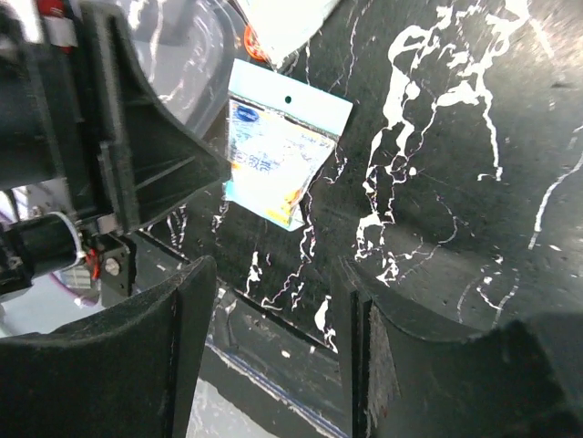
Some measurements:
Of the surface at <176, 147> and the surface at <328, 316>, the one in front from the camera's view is the surface at <176, 147>.
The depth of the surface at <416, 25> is 18.1 centimetres.
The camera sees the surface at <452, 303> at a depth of 21.1 centimetres.
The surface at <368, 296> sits 9.7 centimetres from the camera.
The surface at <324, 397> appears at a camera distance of 28.6 centimetres.
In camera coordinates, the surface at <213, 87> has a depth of 25.7 centimetres.
